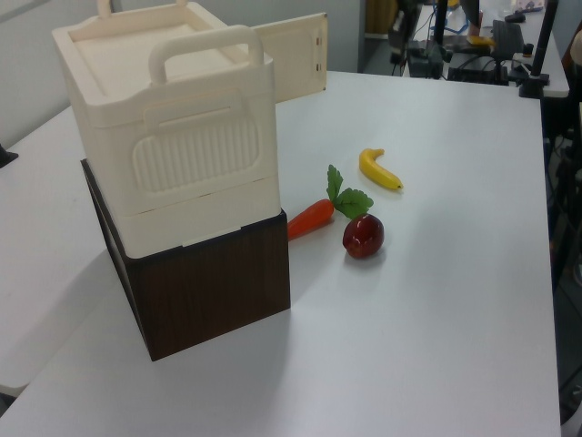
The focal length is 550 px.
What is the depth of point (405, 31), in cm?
104.3
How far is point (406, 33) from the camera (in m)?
1.041
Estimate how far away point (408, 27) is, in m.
1.032
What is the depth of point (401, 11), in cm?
99.9
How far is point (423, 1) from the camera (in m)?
0.987
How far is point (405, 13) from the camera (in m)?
0.997
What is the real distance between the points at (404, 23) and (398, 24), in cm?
1.5
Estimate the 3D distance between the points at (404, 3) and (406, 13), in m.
0.018
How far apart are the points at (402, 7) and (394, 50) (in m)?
0.096
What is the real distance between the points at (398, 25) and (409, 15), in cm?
3.5
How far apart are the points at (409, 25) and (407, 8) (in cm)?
4.0
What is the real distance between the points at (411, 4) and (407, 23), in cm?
4.3
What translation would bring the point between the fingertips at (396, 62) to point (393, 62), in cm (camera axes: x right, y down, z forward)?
-0.6, 0.1, -0.5
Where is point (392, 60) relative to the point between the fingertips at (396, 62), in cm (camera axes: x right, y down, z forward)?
-1.0, 0.0, -1.3
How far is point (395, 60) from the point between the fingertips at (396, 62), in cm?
1.7
